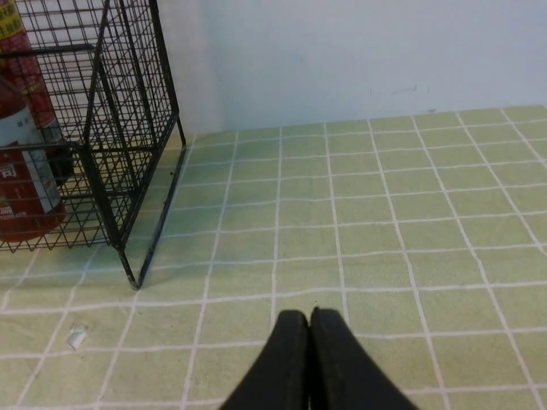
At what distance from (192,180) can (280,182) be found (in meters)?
0.088

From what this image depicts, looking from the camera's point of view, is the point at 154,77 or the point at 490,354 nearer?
the point at 490,354

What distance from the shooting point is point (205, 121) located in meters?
0.591

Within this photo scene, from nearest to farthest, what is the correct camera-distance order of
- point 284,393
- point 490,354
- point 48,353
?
point 284,393 → point 490,354 → point 48,353

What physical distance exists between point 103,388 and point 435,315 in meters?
0.206

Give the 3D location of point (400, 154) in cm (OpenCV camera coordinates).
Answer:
(12.5, -5.0, 50.5)

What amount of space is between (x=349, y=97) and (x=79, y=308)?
357mm

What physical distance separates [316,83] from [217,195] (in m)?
0.180

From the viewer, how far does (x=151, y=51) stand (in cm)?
50.4

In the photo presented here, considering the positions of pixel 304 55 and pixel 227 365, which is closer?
pixel 227 365

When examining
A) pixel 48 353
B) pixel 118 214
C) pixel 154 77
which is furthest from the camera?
pixel 154 77

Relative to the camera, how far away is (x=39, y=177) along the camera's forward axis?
0.361m

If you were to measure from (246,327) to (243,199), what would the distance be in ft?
0.518

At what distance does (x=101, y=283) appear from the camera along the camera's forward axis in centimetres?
38.5

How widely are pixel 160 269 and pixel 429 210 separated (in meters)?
0.220

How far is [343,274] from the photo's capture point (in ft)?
1.199

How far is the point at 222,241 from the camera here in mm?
414

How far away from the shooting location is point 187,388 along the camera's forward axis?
11.75 inches

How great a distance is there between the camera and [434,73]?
1.816ft

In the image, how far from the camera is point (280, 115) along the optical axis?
585mm

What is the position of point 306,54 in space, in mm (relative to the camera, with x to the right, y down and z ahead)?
(35, -158, 546)

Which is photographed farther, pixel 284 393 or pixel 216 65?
pixel 216 65

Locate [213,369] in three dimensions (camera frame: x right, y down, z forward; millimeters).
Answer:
(-36, 98, 308)
